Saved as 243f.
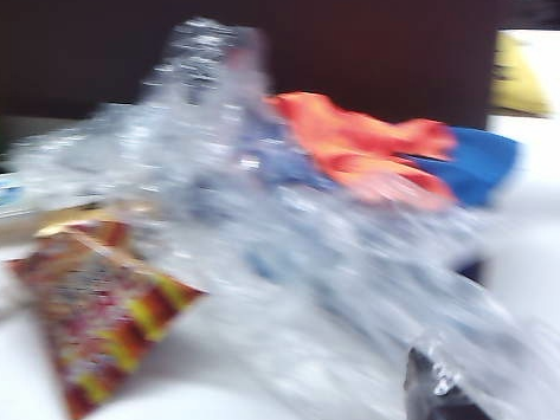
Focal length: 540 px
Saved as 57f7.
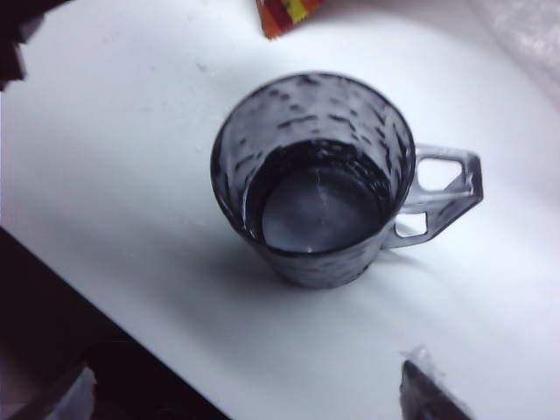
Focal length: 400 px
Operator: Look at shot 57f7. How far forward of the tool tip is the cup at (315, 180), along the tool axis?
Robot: 15.1 cm from the fingertips.
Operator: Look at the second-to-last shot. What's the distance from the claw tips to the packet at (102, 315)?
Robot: 40.5 cm from the fingertips.
